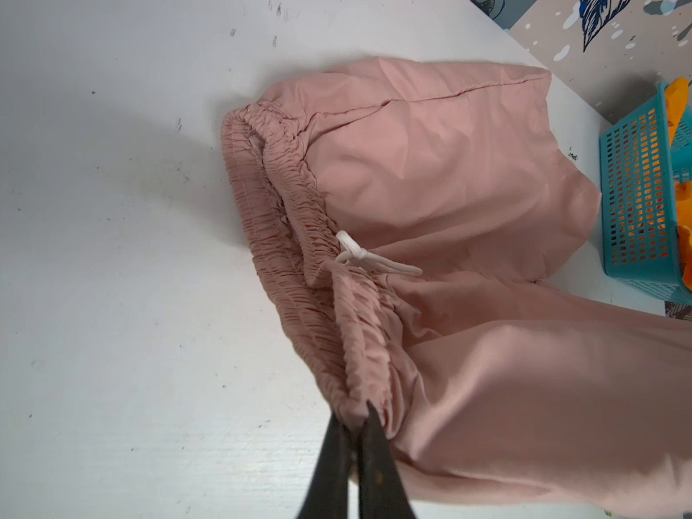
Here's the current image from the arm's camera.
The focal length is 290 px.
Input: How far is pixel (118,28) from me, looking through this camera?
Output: 24 centimetres.
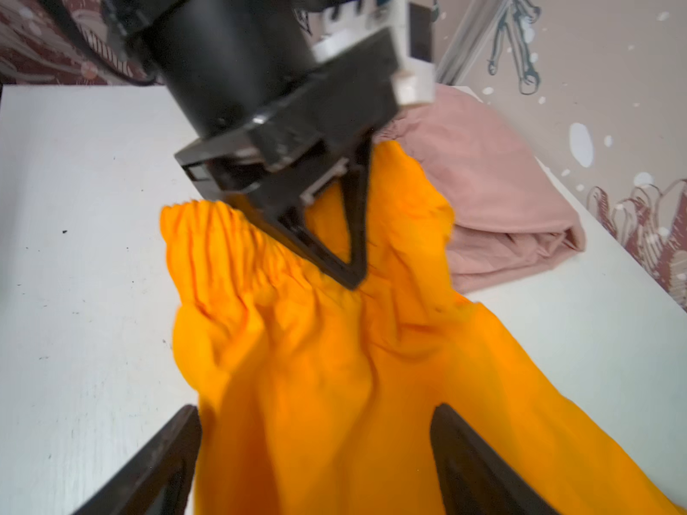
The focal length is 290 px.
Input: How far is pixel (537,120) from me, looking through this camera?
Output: 52 centimetres.
